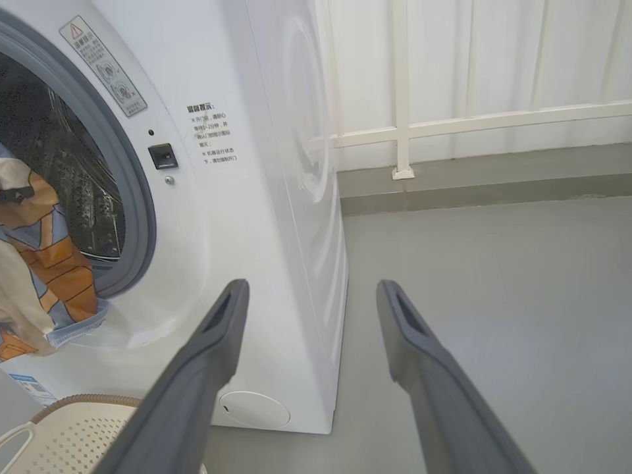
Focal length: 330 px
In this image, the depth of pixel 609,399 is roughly 46 centimetres.
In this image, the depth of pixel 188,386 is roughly 6 centimetres.
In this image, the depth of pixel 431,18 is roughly 83 centimetres.
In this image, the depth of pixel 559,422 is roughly 44 centimetres.
